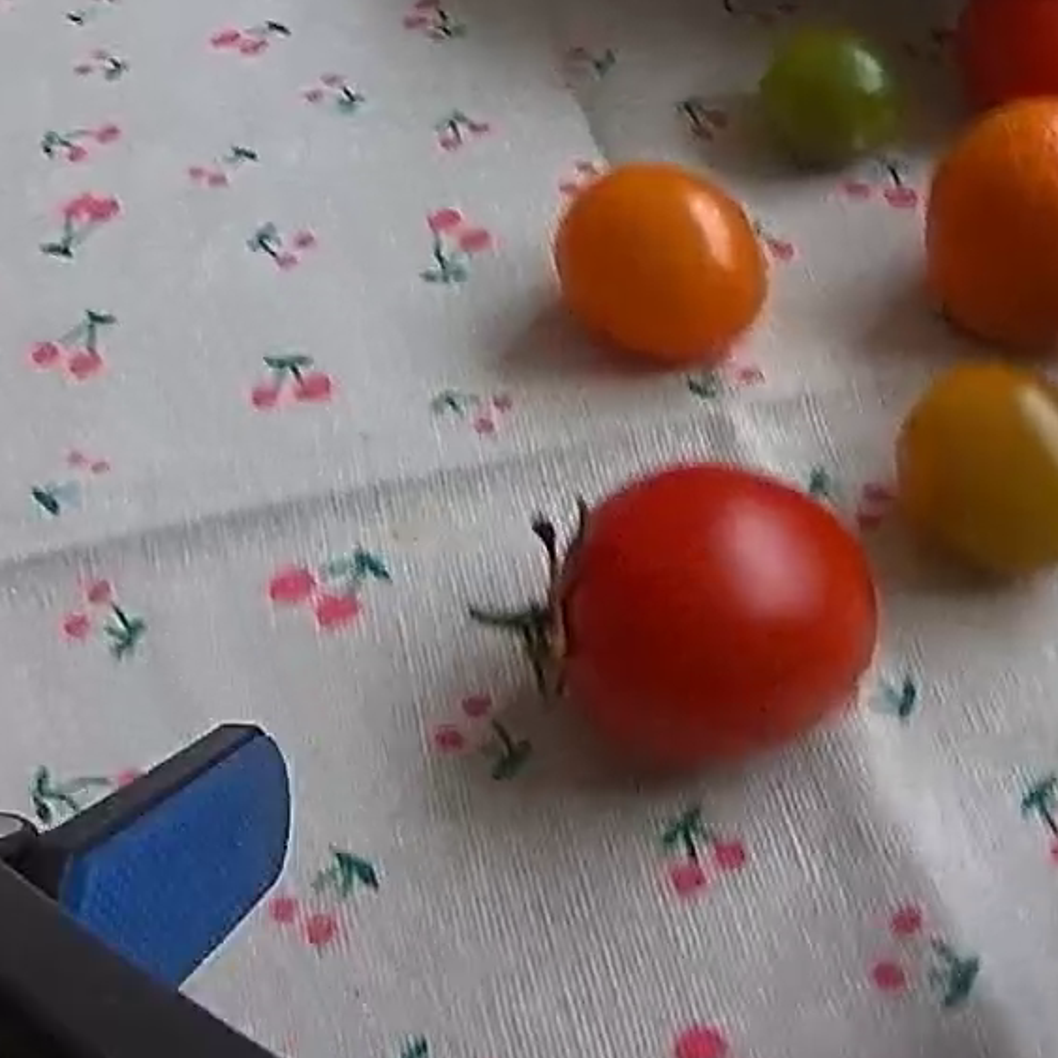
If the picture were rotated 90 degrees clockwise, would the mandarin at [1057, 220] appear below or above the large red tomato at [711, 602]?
Below.
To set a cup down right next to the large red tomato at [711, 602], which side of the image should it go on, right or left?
Right.
